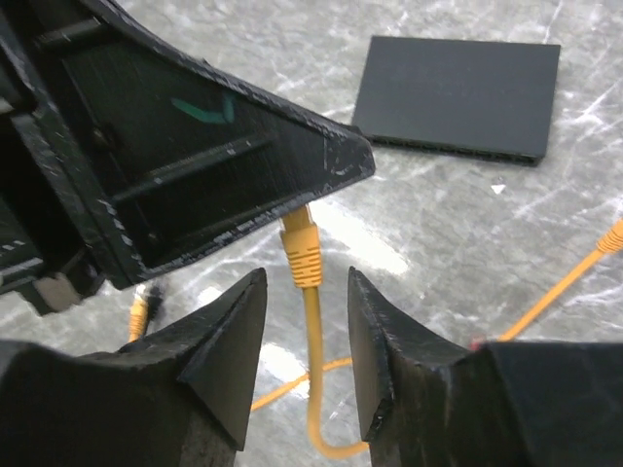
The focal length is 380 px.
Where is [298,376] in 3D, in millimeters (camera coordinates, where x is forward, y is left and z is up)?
(322, 17, -122)

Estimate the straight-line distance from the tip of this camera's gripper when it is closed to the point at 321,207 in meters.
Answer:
0.208

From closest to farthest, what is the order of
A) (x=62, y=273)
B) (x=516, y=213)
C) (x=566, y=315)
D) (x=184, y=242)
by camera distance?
(x=62, y=273), (x=184, y=242), (x=566, y=315), (x=516, y=213)

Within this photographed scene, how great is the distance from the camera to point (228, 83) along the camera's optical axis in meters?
0.106

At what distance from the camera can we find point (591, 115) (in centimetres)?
31.8

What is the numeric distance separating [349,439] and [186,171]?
0.274 metres

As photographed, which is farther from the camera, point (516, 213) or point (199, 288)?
point (199, 288)

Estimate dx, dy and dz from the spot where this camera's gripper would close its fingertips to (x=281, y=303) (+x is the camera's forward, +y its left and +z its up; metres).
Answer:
(0.191, 0.027, -0.045)

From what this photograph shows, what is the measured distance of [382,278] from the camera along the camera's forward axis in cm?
32.6

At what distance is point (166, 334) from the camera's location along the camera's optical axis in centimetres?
8.5

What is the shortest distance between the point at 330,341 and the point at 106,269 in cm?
24.8

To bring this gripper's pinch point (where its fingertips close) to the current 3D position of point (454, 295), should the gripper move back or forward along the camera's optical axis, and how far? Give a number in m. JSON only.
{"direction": "forward", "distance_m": 0.161}

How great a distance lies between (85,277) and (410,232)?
0.894 ft

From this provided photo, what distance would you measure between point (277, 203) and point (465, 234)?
0.783ft

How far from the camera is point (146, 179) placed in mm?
106

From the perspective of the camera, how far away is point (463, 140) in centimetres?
31.2

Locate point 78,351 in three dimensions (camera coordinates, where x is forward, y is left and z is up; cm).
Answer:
(37.5, 23.8, -11.9)

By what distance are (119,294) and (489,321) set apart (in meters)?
0.342

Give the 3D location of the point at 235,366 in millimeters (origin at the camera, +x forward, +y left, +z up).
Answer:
(97, 21, -34)

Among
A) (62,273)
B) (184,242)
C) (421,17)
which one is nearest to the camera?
(62,273)

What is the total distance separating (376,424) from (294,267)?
74mm

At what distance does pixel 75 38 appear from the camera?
9.1 cm

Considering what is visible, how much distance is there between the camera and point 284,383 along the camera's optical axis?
32.3 centimetres

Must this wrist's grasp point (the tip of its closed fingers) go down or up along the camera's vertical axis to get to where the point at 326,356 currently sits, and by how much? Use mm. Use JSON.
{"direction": "down", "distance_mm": 87}

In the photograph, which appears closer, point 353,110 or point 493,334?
point 493,334

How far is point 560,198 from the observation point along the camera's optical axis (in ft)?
1.013
